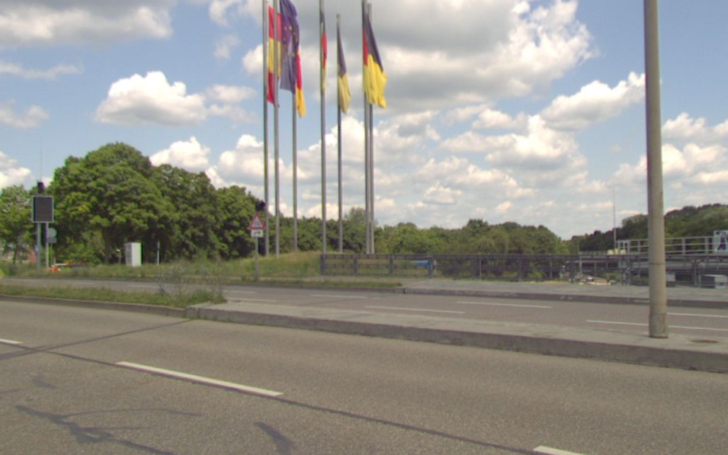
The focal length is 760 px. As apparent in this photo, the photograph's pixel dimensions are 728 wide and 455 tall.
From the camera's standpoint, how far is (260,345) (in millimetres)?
10299

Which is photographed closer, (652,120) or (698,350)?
(698,350)

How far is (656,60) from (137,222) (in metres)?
67.9

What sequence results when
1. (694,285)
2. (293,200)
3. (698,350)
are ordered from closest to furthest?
1. (698,350)
2. (694,285)
3. (293,200)

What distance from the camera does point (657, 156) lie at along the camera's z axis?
29.2 feet

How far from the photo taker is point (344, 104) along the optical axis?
5871 cm

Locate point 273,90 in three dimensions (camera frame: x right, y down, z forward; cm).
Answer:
(-664, -983, 5647)

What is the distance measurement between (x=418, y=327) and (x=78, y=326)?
6.55m

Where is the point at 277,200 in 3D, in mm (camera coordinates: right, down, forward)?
(-5980, -1848, 53179)

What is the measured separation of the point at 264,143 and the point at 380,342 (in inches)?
1872

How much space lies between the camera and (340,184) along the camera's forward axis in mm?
59983

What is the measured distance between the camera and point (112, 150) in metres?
77.3

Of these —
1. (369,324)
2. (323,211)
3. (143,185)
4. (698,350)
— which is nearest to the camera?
(698,350)

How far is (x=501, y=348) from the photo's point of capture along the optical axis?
932 centimetres

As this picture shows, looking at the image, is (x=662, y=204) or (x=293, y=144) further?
(x=293, y=144)

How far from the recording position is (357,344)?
33.7ft

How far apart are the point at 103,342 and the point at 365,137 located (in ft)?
144

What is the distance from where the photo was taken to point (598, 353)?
858 cm

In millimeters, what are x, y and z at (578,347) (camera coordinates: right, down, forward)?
(2525, 1381, 8846)

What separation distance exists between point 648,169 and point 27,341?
9.06 meters

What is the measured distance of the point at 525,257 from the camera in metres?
28.6

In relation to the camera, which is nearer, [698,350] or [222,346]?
[698,350]

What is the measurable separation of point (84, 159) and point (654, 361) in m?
71.5
